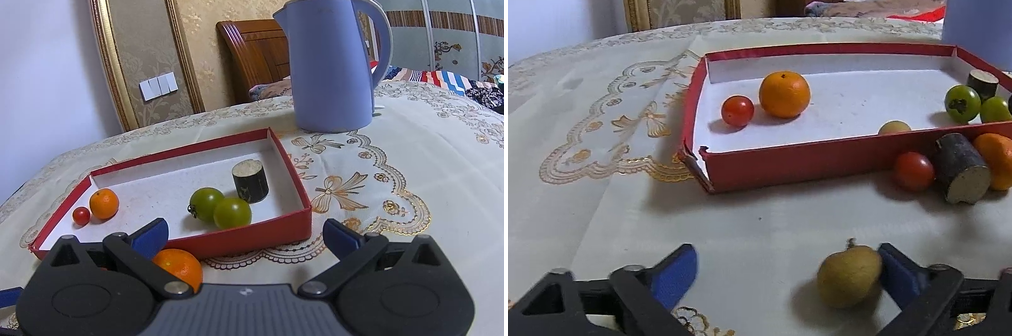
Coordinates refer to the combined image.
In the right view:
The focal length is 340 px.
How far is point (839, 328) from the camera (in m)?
0.134
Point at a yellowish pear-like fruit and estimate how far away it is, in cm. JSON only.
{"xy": [849, 282], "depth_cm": 13.0}
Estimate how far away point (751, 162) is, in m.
0.193
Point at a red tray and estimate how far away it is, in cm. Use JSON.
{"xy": [790, 168], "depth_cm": 20.2}
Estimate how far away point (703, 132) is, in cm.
26.3
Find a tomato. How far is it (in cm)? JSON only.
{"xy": [736, 110], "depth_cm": 26.2}
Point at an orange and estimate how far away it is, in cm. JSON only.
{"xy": [784, 93], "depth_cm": 26.9}
